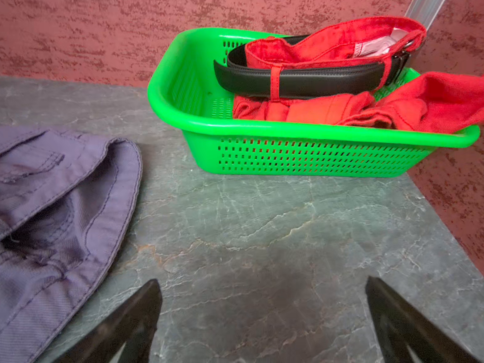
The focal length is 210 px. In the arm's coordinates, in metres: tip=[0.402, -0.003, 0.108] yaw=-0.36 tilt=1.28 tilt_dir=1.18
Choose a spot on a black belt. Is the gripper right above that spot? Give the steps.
Black belt: pixel (310, 82)
Spot straight below the gripper: (250, 341)
Gap right in the picture ≈ 0.059 m
Gap up in the picture ≈ 0.238 m
Picture right, in the arm's axes = (cos(yaw), sin(yaw)) = (cos(-0.36), sin(-0.36)) = (0.936, -0.352)
Picture up, in the arm's axes = (-sin(yaw), cos(yaw)) = (0.352, 0.936)
Move = gap right × picture right + gap up × picture up = 0.059 × (0.936, -0.352) + 0.238 × (0.352, 0.936) = (0.139, 0.202) m
Goal = tip + move = (0.402, -0.003) + (0.139, 0.202) = (0.541, 0.199) m
Distance to move = √(0.139² + 0.202²) = 0.245 m
Lined up (within 0.02 m)? 0.245 ≥ 0.02, so no
